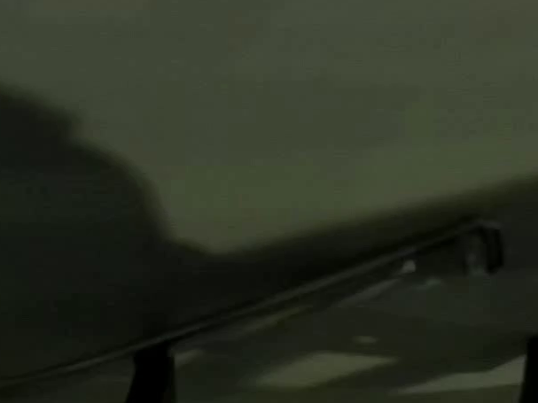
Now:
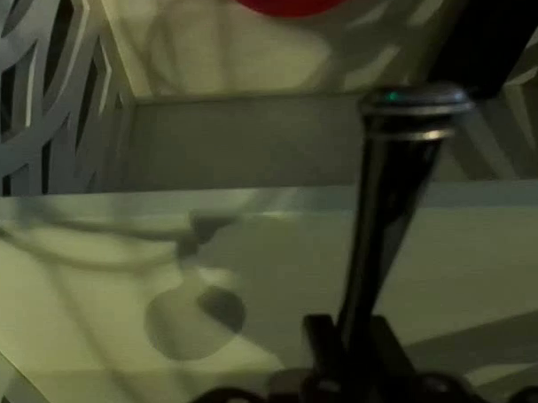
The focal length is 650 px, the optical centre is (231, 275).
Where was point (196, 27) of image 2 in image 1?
out of view
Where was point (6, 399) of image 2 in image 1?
out of view
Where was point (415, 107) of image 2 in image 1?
moved
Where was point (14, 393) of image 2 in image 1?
out of view
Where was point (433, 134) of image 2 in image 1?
moved
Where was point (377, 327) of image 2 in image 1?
on the gripper
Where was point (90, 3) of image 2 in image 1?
out of view
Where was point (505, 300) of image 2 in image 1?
out of view
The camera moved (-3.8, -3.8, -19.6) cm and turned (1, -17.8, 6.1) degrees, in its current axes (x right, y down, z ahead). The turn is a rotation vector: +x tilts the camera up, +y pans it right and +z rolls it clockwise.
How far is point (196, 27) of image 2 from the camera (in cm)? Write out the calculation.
In image 1: out of view, so can't triangulate
Depth ≈ 52.6 cm
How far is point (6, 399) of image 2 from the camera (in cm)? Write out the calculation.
In image 1: out of view, so can't triangulate
Depth ≈ 35.7 cm
